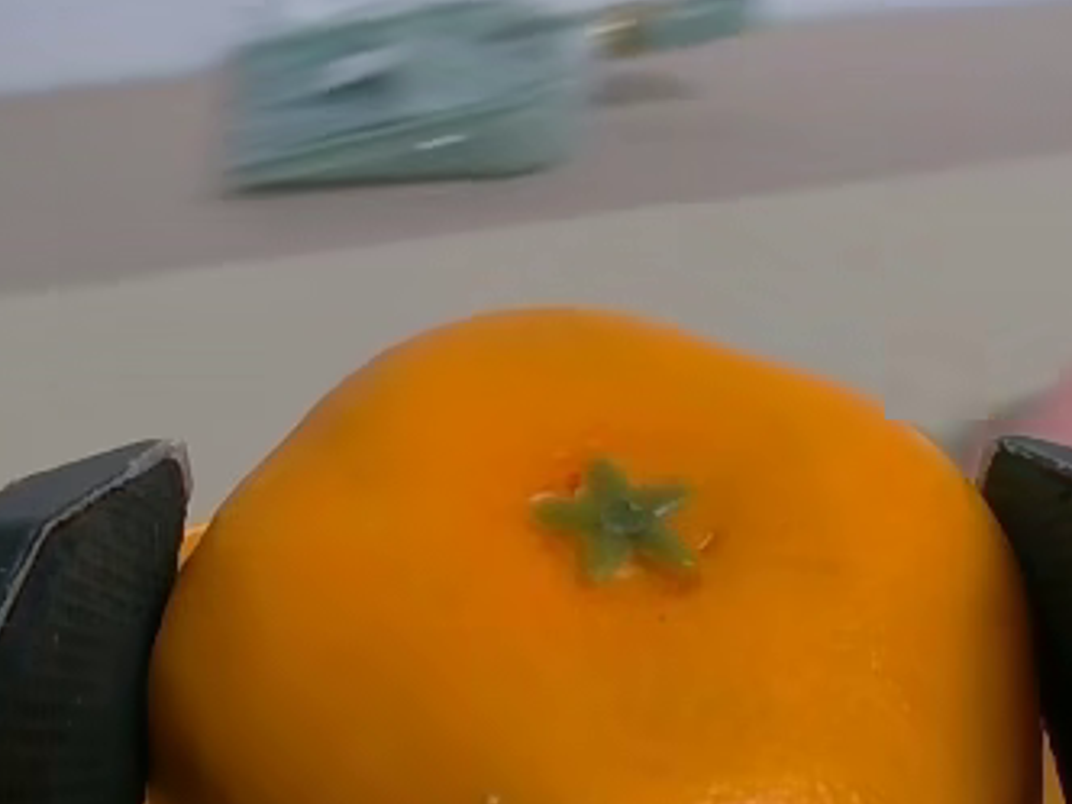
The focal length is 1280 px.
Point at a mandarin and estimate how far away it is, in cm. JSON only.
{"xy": [602, 724], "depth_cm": 7.3}
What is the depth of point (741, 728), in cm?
7.3
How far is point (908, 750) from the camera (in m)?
0.076
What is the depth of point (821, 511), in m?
0.084
